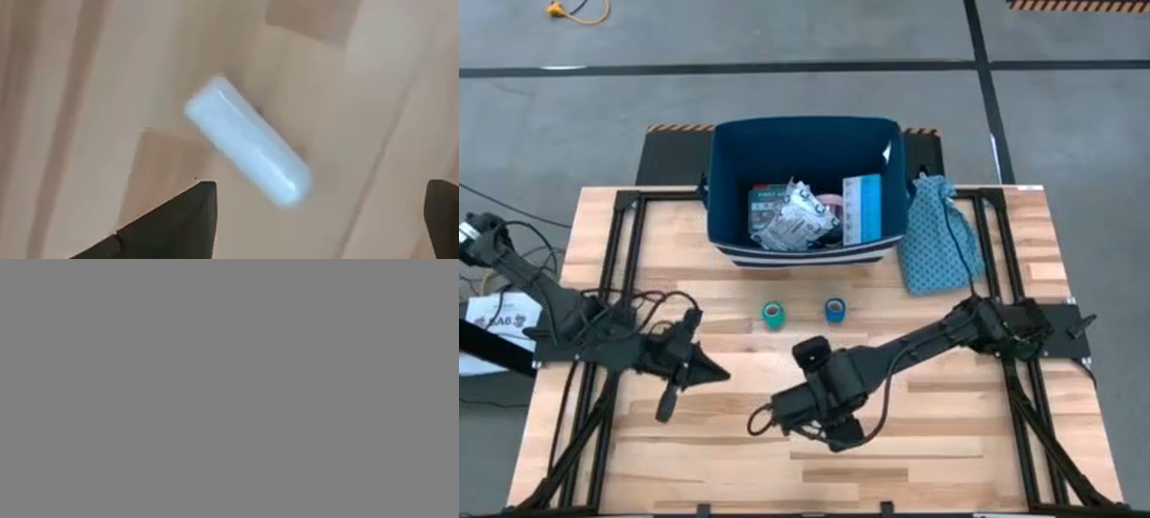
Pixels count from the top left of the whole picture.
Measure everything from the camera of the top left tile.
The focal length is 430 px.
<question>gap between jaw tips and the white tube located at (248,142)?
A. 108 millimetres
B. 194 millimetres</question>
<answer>A.</answer>
